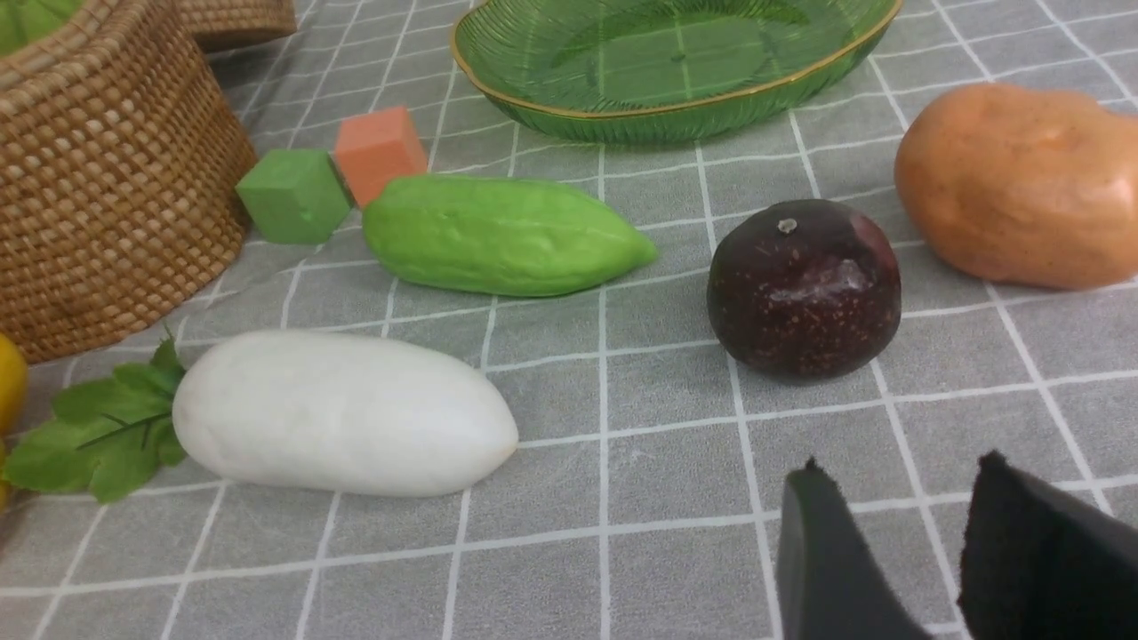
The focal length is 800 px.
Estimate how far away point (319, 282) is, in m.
0.385
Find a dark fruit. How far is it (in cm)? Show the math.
Location: (804, 283)
Edge pixels: (706, 301), (899, 281)
Apparent size = √((899 − 706)² + (301 − 281)²) = 194 px
True size ≈ 6.2 cm
Depth = focal length × true size ÷ apparent size = 800 × 6.2 ÷ 194 = 25.6 cm
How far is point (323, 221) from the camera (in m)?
0.410
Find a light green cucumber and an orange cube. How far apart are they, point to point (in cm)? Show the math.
Light green cucumber: pixel (508, 236), depth ≈ 31.4 cm
Orange cube: pixel (377, 152), depth ≈ 40.2 cm
Offset in the image plane ≈ 9.0 cm
Depth offset = 40.2 − 31.4 = 8.8 cm
Distance = √(offset in the image plane² + depth offset²) = √(9.0² + 8.8²) = 12.6 cm
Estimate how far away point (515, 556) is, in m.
0.256
